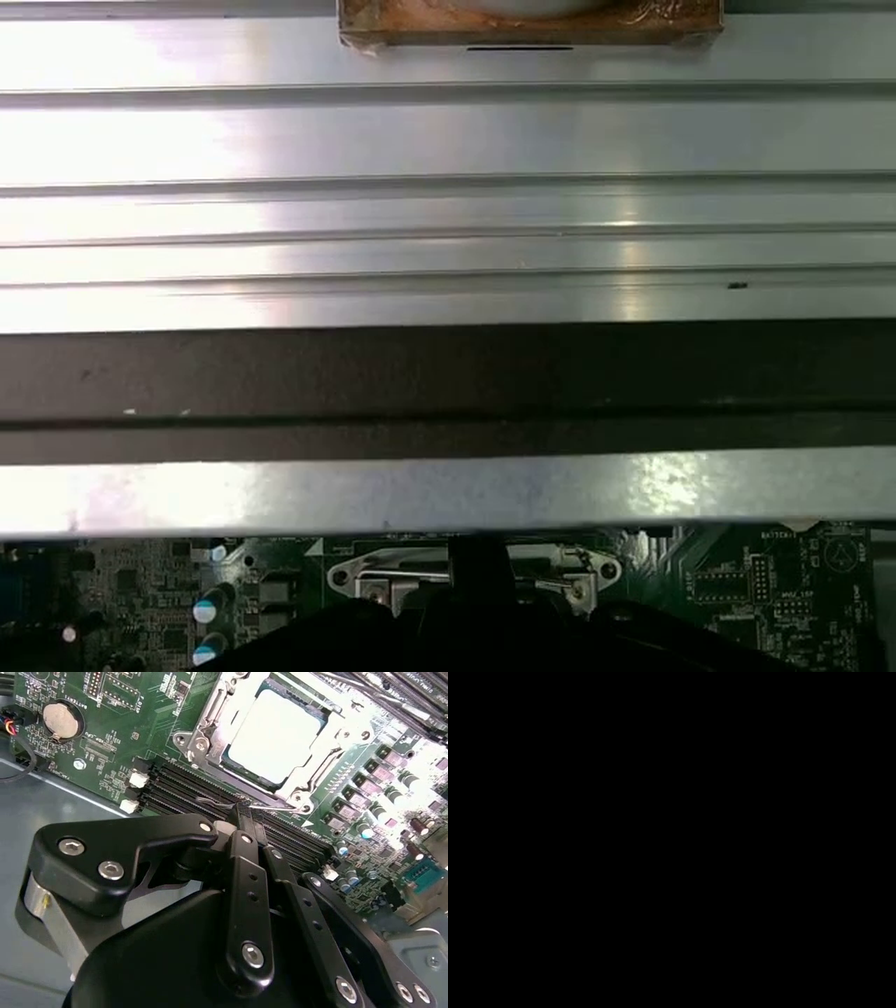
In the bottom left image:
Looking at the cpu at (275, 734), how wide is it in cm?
4.3 cm.

